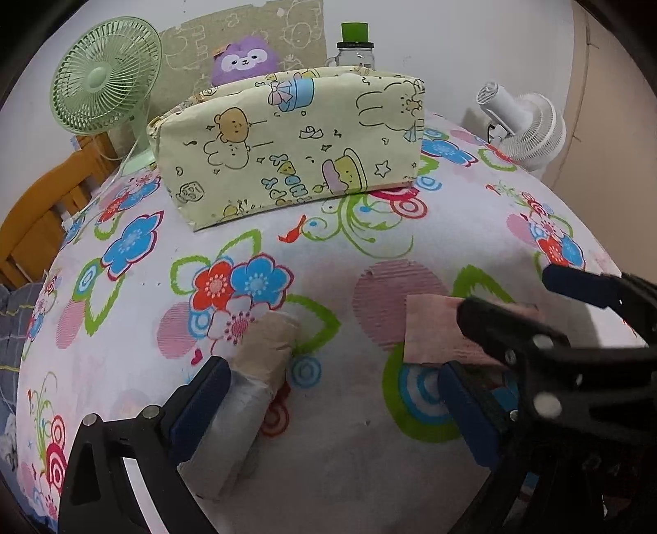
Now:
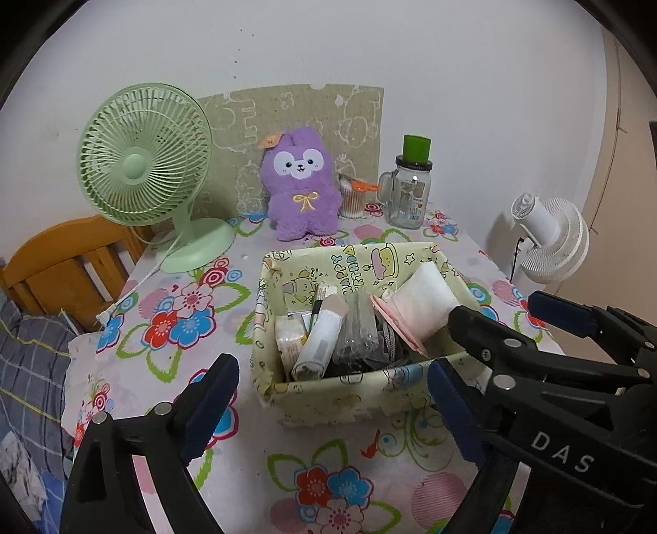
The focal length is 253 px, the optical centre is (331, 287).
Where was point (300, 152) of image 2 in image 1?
[245, 52]
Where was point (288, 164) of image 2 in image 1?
[234, 62]
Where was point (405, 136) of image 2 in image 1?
[343, 24]
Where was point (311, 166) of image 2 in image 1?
[255, 59]
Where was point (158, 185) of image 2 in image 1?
[115, 89]
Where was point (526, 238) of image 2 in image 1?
[496, 125]
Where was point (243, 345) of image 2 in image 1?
hidden
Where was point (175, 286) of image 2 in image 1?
[132, 179]
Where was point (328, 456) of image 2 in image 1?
[238, 247]
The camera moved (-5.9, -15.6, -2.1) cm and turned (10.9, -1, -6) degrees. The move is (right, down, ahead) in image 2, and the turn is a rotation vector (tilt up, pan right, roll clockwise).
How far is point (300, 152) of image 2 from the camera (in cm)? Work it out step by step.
In image 1: (245, 52)
Lens distortion: too large to triangulate
Depth ~ 40.9 cm
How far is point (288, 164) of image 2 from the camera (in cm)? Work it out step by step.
In image 1: (234, 62)
Lens distortion: too large to triangulate
Depth ~ 40.3 cm
